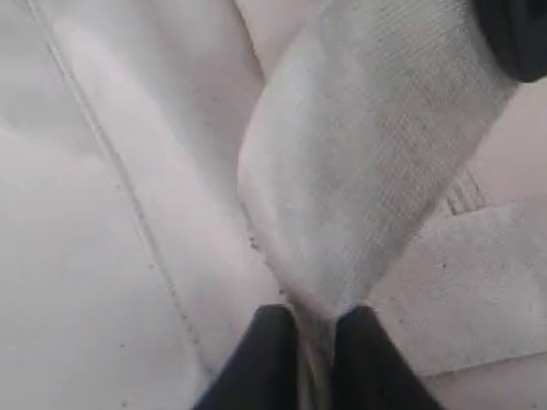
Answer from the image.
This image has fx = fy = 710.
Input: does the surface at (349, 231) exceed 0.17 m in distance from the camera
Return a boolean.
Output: false
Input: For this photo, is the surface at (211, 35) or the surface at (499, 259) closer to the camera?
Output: surface at (499, 259)
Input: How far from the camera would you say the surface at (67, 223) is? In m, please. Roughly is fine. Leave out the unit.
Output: 0.20
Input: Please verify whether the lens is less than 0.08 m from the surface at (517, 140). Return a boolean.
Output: false
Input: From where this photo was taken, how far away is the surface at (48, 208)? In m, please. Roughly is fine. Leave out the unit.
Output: 0.20
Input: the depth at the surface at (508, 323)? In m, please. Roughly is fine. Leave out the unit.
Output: 0.18
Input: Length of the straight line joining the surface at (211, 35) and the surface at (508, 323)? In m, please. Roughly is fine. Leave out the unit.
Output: 0.12
